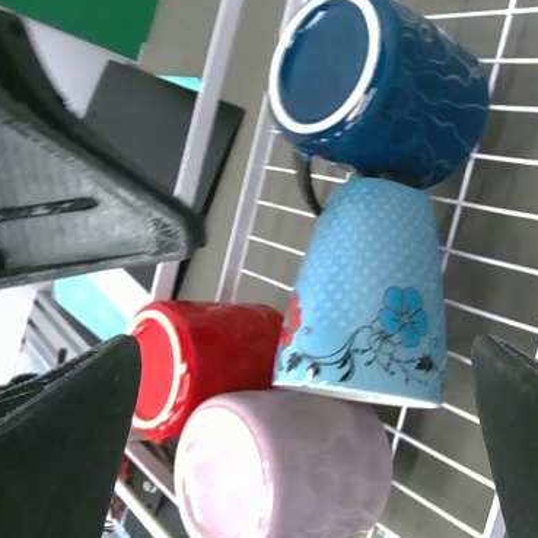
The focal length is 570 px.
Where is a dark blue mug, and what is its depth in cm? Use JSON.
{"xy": [375, 95], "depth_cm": 25.3}
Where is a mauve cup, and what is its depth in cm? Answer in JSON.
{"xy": [282, 474], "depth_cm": 26.2}
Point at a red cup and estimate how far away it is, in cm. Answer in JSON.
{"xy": [204, 350], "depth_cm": 32.2}
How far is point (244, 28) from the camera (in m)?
0.54
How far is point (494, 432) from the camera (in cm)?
13.0
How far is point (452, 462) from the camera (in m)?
0.33
